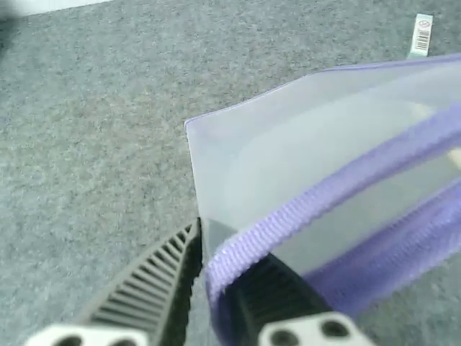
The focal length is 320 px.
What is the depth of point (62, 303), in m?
0.26
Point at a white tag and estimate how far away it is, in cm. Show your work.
Location: (423, 23)
Endpoints: (412, 34), (430, 38)
Size in the image = √((430 − 412)² + (38 − 34)²) = 18 px
Physical size ≈ 1.7 cm
Distance = focal length × physical size ÷ size in the image = 320 × 1.7 ÷ 18 = 30.2 cm
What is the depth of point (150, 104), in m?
0.34
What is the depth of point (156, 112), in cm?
33.5
